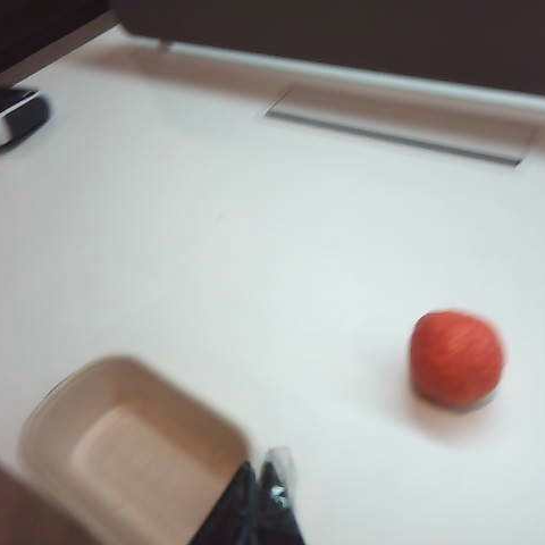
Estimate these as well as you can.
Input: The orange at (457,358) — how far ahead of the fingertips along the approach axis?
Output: around 23.2 cm
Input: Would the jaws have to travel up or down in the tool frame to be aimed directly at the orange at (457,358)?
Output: down
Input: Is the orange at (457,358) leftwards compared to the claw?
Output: nope
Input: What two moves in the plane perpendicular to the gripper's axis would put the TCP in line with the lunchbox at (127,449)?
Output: left by 14.6 cm, then down by 26.7 cm
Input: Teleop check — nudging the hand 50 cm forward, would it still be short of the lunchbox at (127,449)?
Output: nope
